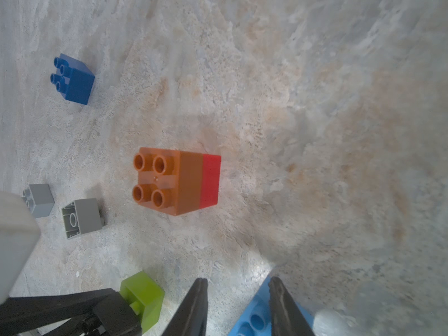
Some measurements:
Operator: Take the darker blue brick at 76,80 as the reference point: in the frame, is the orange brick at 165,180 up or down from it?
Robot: Down.
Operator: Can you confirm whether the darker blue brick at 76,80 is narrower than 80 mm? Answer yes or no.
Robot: Yes.
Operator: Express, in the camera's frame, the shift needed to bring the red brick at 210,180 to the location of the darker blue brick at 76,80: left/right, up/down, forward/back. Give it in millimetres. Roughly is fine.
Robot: Left 147 mm / up 95 mm / forward 72 mm.
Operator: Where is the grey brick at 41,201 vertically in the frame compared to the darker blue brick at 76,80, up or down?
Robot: Down.
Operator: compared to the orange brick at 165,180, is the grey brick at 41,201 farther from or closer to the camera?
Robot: Farther.
